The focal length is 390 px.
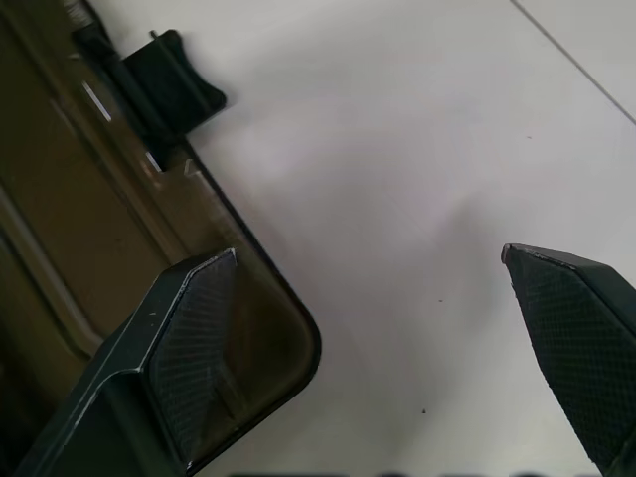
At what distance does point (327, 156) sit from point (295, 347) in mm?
62

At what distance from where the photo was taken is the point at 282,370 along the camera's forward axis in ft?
0.34

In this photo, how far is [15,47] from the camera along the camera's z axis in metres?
0.12

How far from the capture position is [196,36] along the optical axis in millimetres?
132

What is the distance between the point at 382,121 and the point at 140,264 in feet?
0.30

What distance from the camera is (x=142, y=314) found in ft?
0.22

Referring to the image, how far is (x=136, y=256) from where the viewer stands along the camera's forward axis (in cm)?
10.7

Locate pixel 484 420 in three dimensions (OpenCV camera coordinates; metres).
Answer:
(0.048, 0.053, 0.113)

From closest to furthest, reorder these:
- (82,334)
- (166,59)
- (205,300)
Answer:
(205,300) < (82,334) < (166,59)

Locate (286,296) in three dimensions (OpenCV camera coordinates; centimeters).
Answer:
(-0.9, 1.7, 11.2)

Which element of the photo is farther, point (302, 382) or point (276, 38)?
point (276, 38)

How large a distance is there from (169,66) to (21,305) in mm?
81

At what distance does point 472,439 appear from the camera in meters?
0.11

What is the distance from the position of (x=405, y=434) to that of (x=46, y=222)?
11.6cm

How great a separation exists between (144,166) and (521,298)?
10.8 centimetres

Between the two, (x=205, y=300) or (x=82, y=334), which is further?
(x=82, y=334)

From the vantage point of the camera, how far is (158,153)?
0.380 ft

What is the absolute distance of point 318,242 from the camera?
12.1 centimetres

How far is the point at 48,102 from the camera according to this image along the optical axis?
0.11 metres

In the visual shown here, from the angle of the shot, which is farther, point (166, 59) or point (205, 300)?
point (166, 59)

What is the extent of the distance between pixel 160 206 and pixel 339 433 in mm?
80

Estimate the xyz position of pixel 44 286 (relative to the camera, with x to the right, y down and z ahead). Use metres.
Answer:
(-0.072, 0.013, 0.102)

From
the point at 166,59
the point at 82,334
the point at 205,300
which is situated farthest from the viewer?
the point at 166,59
